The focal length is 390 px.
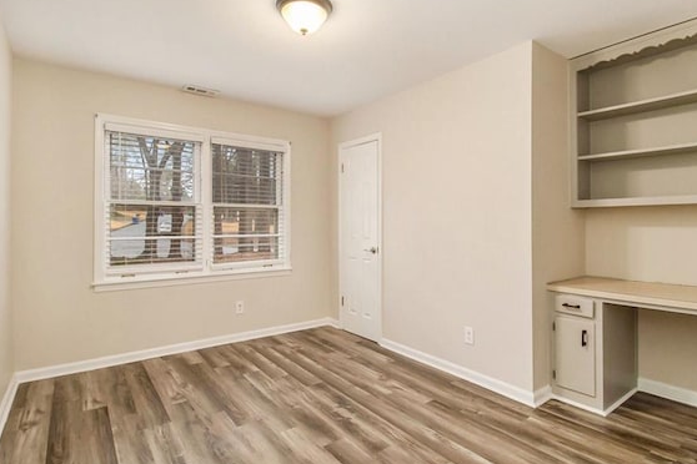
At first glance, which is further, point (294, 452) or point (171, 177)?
point (171, 177)

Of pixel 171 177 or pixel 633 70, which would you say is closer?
pixel 633 70

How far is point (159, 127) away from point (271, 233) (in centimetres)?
157

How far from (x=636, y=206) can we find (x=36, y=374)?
4.81m

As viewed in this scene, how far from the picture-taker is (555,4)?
2.27m

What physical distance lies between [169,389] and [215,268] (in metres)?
1.37

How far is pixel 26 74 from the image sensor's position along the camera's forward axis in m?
3.09

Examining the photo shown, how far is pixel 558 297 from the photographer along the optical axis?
2770 mm

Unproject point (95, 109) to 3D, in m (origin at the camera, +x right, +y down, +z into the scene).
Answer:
(-2.18, -1.06, 3.37)

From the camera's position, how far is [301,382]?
121 inches

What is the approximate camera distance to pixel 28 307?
122 inches

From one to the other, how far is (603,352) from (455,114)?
208 cm

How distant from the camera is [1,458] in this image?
6.80ft

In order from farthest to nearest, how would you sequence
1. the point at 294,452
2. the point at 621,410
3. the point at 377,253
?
the point at 377,253 > the point at 621,410 > the point at 294,452

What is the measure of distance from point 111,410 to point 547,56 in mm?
3952

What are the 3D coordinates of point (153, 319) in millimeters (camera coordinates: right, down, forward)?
(-1841, 831, 3646)

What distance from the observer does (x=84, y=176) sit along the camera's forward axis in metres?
3.33

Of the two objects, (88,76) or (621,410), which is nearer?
(621,410)

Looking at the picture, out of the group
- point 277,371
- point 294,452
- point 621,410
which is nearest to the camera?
point 294,452

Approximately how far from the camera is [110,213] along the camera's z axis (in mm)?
3479

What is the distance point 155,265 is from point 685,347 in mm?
4367

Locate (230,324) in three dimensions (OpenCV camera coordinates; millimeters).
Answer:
(-1252, 989, 4098)

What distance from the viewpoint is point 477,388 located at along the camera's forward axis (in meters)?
2.95
